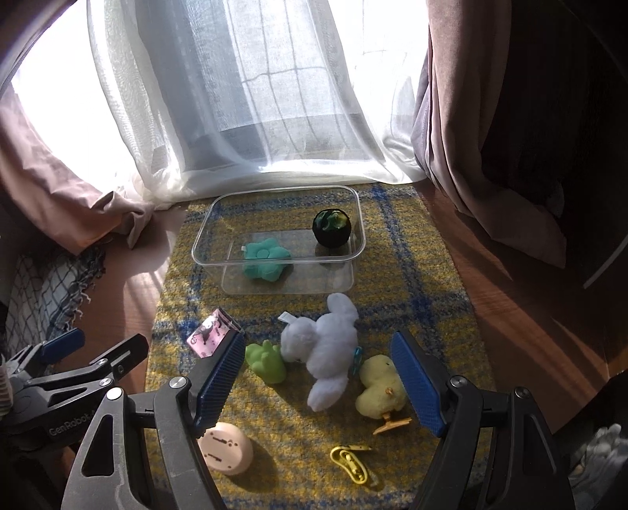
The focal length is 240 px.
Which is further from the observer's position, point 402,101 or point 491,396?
point 402,101

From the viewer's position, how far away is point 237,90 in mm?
391

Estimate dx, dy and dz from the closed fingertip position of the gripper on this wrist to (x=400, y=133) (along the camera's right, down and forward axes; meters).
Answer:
(0.184, -0.327, 0.311)

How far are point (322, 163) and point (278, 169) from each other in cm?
9.6

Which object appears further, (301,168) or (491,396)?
(301,168)

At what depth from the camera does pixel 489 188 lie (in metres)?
0.313

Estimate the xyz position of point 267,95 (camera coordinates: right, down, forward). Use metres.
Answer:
(-0.100, -0.360, 0.402)

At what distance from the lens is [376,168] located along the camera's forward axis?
46.9cm

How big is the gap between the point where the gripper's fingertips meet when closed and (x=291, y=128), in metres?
0.474

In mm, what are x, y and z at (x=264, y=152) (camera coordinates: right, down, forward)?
(-114, -260, 487)

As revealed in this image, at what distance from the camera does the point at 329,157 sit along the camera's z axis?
0.497 metres

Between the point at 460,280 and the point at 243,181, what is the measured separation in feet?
1.474

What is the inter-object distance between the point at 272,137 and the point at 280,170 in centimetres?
8.1

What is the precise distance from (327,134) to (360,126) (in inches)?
2.91

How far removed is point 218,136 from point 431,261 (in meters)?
0.490

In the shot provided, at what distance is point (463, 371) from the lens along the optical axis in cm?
22.3

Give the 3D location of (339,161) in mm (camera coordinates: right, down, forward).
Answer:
(53, -233, 487)

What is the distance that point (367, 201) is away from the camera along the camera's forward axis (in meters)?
0.427

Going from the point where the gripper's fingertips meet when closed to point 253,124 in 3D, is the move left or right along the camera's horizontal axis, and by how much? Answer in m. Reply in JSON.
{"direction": "left", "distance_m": 0.136}

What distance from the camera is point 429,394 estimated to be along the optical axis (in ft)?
0.211

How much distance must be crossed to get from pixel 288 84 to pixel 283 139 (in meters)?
0.129

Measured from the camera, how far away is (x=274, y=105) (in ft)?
1.378

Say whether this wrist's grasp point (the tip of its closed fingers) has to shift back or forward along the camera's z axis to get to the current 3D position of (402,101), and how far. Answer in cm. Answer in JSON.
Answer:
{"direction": "forward", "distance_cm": 25.8}

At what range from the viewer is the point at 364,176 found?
18.10 inches
